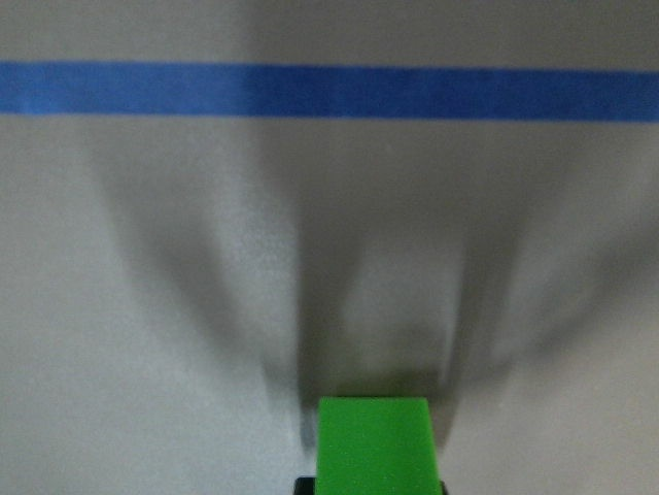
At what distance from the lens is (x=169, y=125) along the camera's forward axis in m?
0.095

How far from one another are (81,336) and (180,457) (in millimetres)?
60

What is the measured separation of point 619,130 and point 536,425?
10.1cm

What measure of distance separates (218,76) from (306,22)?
0.063ft

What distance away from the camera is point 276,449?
159 mm

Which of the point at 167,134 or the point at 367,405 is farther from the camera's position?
the point at 367,405

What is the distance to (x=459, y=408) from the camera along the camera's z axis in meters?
0.149

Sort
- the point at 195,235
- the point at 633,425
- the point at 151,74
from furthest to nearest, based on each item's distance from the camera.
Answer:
the point at 633,425
the point at 195,235
the point at 151,74

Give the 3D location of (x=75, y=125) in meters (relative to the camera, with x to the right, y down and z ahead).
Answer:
(-0.051, -0.024, 0.095)

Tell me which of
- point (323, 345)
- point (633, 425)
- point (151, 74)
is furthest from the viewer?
point (633, 425)

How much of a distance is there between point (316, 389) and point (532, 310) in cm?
6.5

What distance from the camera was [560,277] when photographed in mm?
120

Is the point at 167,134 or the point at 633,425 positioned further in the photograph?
the point at 633,425

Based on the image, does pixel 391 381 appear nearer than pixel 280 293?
No

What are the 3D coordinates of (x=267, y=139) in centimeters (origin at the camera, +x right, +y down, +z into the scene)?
(-1.3, -2.2, 9.8)

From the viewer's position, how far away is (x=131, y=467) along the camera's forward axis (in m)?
0.163

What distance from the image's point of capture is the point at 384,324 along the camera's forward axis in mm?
128

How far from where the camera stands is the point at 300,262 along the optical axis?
115mm

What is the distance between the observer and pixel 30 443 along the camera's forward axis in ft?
0.508

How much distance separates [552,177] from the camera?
0.104 metres

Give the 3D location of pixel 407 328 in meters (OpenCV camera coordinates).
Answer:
(0.021, 0.022, 0.129)

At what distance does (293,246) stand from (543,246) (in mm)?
60

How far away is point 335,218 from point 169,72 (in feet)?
0.148
